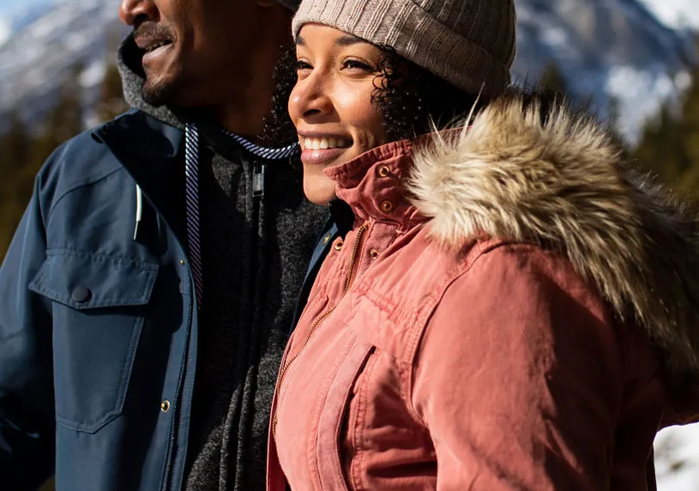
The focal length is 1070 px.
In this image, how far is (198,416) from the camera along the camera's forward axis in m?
2.53

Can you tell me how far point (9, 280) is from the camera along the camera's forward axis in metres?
2.68

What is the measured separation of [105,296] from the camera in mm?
2524

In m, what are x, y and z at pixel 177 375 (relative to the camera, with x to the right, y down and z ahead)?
(-0.40, 0.30, 2.50)

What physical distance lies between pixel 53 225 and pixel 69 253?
0.32 ft

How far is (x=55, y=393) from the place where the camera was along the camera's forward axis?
8.46 ft

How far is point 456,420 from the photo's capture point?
4.88ft

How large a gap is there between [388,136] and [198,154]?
94 centimetres

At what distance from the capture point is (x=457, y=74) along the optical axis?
1961 millimetres

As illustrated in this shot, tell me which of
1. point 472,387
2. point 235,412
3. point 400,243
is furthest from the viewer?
point 235,412

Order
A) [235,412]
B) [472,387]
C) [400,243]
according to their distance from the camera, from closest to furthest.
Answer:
[472,387], [400,243], [235,412]

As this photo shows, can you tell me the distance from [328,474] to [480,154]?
1.84 ft

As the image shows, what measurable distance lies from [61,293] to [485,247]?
4.20ft

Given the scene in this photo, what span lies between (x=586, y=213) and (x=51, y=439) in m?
1.62

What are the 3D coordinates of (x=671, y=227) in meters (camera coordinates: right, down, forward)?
(0.53, -0.03, 1.75)

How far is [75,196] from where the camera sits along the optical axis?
8.73ft

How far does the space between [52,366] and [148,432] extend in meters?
0.33

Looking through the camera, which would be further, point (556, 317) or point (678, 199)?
point (678, 199)

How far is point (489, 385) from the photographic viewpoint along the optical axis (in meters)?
1.48

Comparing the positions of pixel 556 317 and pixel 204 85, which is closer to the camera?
pixel 556 317

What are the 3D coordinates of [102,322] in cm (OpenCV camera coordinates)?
(-57, 18, 252)

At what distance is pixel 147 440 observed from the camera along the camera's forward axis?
249 cm

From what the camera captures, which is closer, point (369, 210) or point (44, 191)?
point (369, 210)
